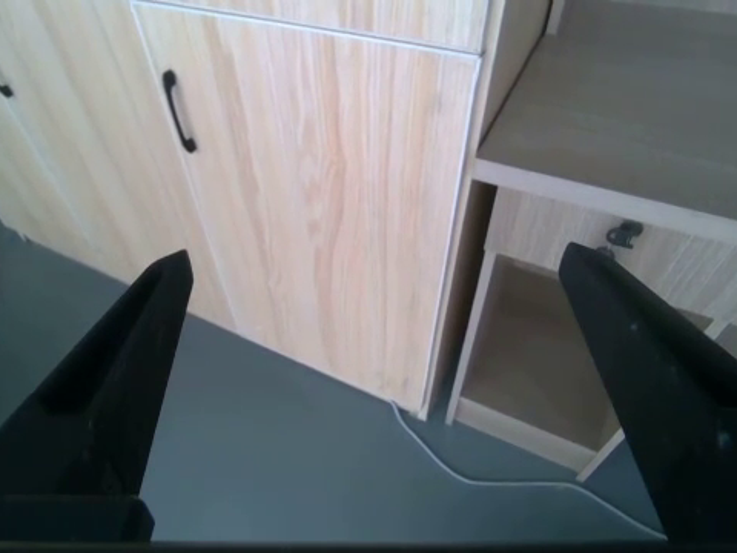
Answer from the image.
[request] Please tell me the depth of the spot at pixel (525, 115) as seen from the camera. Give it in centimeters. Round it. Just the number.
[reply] 57
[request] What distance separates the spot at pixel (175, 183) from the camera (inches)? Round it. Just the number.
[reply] 29
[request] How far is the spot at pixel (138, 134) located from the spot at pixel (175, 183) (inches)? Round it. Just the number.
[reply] 3
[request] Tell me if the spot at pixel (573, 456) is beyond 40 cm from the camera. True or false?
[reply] True
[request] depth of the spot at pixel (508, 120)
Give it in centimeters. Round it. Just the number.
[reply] 57
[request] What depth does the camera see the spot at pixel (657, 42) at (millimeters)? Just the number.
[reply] 672
